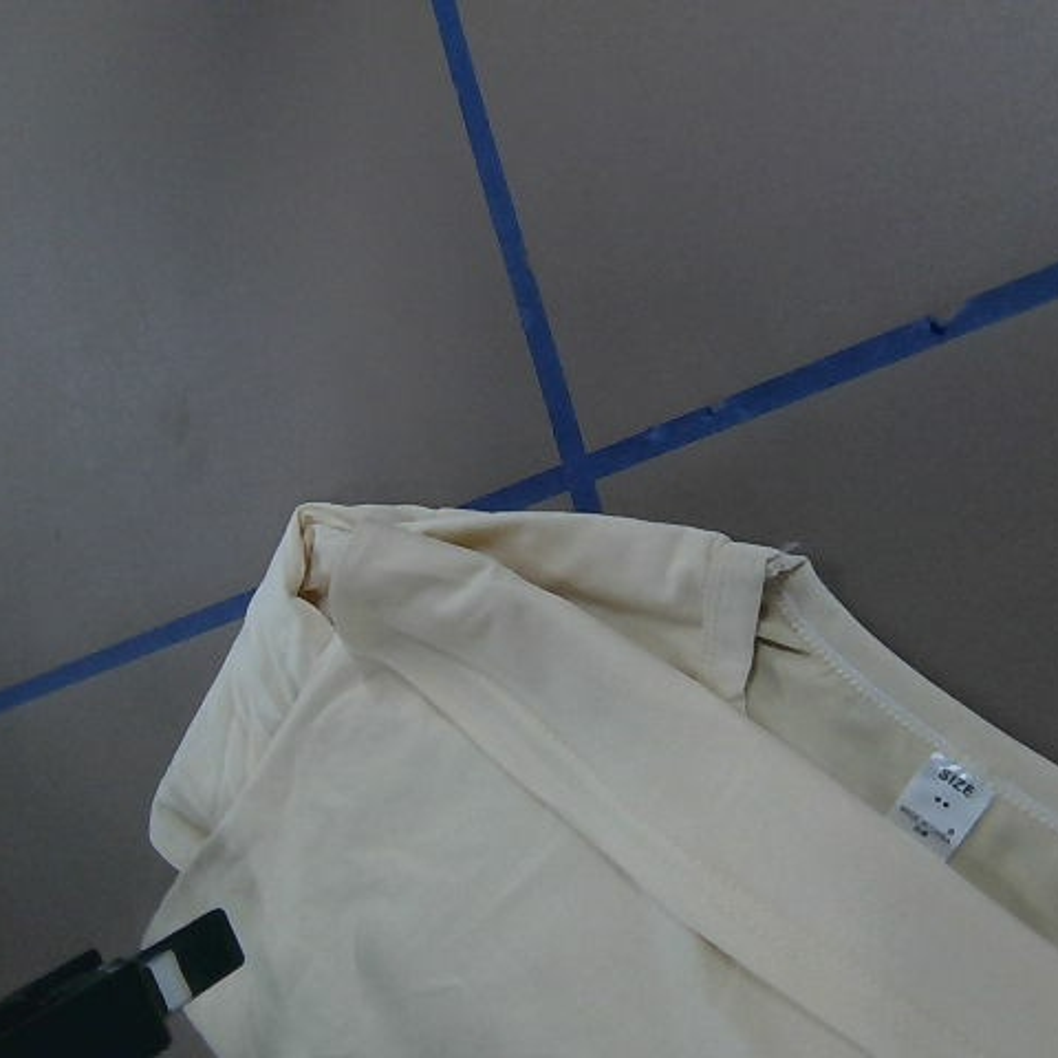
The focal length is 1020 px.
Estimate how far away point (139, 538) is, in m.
0.45
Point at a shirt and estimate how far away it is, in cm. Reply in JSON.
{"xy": [525, 783], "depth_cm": 35.4}
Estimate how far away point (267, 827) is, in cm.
40.0
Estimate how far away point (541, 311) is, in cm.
37.0
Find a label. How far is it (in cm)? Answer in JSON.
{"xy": [942, 803], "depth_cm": 29.3}
